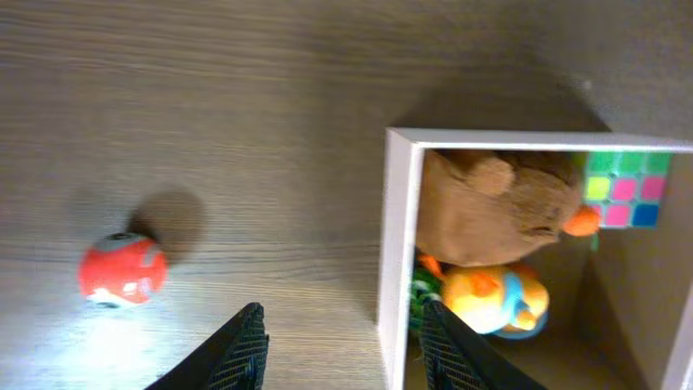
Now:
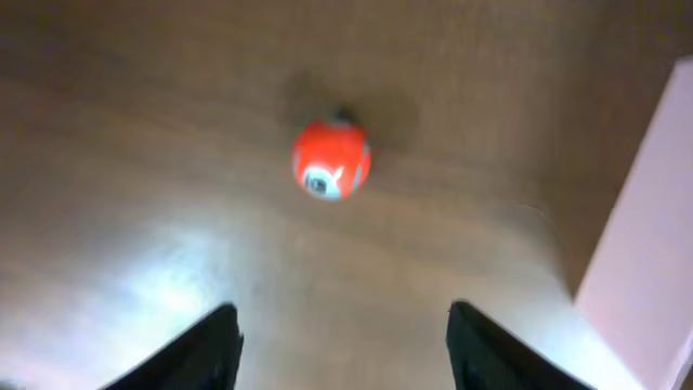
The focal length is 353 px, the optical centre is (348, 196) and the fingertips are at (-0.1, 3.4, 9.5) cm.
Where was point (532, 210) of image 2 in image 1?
[322, 265]
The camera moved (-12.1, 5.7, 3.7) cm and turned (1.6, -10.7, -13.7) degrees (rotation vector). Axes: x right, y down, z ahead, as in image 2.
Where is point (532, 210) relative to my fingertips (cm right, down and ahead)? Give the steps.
Match in image 1: (322, 265)
Lens distortion: small
Without the rotation = (322, 265) rotated by (-1.6, 10.7, 13.7) degrees = (371, 275)
Disparity in x = 371 - 532 = -161 px
Pixels from centre = 371 - 348 = 23 px
Depth = (focal length · move right - pixels from centre · move ahead) / disparity = (353 · (-12.1) - 23 · 3.7) / (-161) = (-4271.3 - 85.1) / (-161) = -4356.4 / (-161) = 27.1 cm
Right of the camera = (x - centre x) · depth / focal length = (532 - 348) · 27.1 / 353 = 14.1 cm
Down from the camera = (y - centre y) · depth / focal length = (210 - 196) · 27.1 / 353 = 1.1 cm
From the fingertips = (right, down, depth) - fingertips = (14.1, 1.1, 27.1) - (-0.1, 3.4, 9.5) = (14.2, -2.3, 17.6) cm
Between the fingers? no
